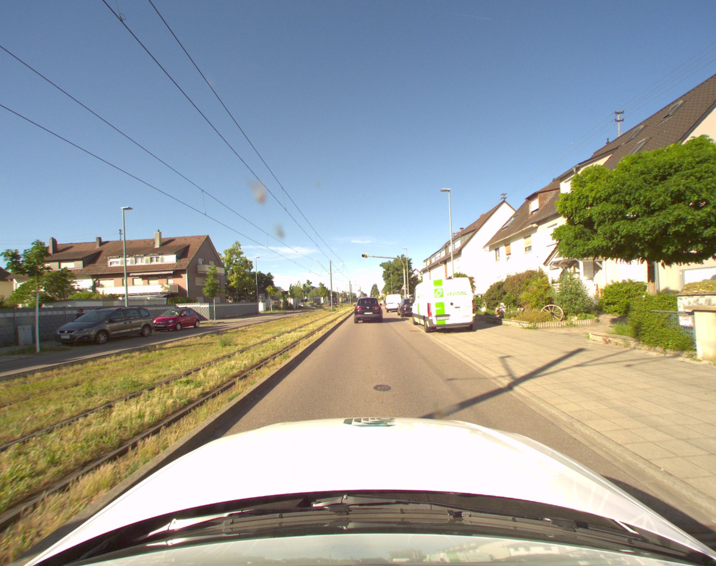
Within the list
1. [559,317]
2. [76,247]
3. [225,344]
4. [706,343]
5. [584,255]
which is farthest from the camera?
[76,247]

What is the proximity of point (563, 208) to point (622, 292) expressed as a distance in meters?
8.04

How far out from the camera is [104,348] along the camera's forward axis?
13696 mm

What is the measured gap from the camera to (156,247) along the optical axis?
1767 inches

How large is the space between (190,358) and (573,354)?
9938 millimetres

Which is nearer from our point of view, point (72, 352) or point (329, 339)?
point (329, 339)

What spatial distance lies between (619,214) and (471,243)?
33.4 m

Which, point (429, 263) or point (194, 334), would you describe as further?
point (429, 263)

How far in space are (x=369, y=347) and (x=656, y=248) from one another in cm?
767

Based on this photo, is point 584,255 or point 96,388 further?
point 584,255

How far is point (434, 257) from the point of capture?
56.9 meters

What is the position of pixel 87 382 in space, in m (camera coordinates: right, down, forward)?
(-5.74, 2.10, 6.72)

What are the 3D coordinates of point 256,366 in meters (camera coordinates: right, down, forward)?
(-2.51, 2.06, 7.74)

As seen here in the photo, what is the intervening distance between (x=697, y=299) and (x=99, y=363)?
1467 cm

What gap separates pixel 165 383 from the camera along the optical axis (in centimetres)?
617

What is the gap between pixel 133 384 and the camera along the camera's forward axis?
6279 mm

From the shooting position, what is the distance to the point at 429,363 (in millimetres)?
7273

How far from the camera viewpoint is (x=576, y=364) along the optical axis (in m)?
6.07

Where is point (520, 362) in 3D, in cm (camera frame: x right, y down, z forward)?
(356, 172, 672)

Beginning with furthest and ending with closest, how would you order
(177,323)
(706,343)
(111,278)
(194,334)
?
(111,278) > (177,323) > (194,334) > (706,343)

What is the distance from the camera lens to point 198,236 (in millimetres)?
46747

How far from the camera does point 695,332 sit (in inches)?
224

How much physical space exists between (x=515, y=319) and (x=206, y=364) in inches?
458
